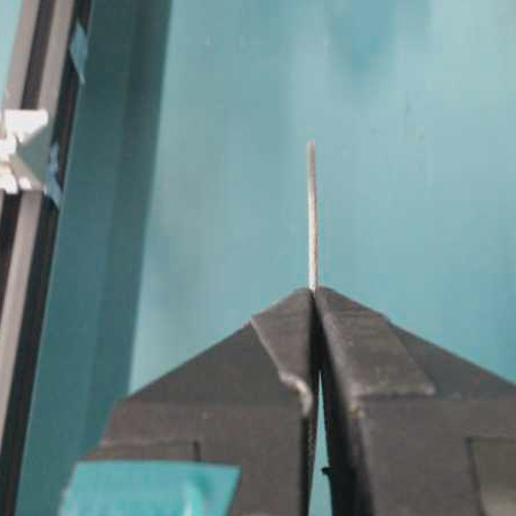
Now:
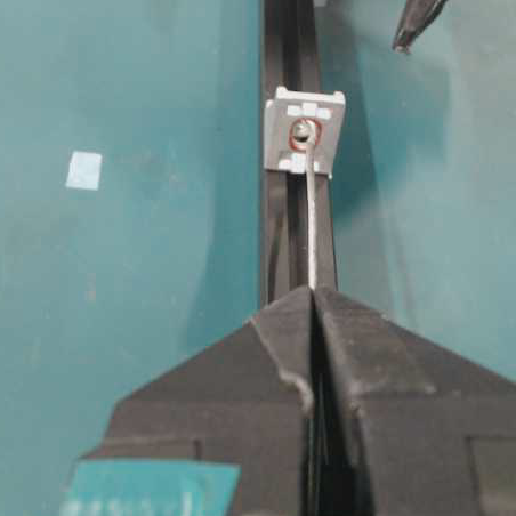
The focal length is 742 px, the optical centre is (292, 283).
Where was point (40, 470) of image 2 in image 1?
out of view
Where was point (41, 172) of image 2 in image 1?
out of view
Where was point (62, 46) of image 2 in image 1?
out of view
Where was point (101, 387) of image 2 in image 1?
out of view
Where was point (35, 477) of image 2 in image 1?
out of view
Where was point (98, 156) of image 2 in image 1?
out of view
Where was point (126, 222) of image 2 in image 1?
out of view
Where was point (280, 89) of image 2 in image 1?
out of view
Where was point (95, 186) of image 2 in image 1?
out of view
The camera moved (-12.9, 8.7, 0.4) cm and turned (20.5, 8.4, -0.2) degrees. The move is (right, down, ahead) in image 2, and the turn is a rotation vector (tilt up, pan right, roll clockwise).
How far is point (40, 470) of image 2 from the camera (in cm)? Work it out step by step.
In image 1: out of view, so can't triangulate
Estimated depth ~ 19.2 cm
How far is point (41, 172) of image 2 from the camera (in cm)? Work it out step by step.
In image 1: out of view, so can't triangulate
Estimated depth ~ 25.7 cm
